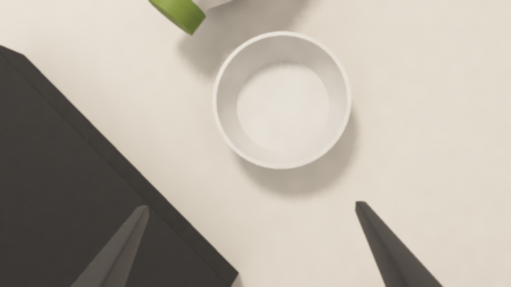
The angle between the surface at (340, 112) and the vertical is 17 deg.
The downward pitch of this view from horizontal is 83 deg.
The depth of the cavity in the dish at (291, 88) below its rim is 2.3cm.
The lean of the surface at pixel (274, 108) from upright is 90 deg.
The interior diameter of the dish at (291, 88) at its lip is 7.1cm.
